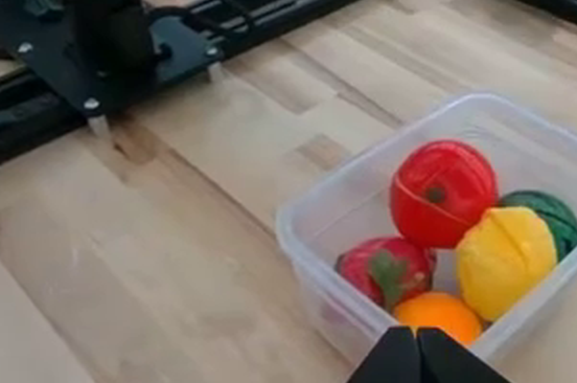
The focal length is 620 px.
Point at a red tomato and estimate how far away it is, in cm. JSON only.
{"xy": [441, 186], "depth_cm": 31.9}
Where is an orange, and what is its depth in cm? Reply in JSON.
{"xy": [434, 309], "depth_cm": 30.2}
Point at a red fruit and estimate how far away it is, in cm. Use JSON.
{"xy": [388, 267], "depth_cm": 29.9}
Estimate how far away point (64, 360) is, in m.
0.34
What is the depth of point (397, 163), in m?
0.35
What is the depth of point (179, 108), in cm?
49.3
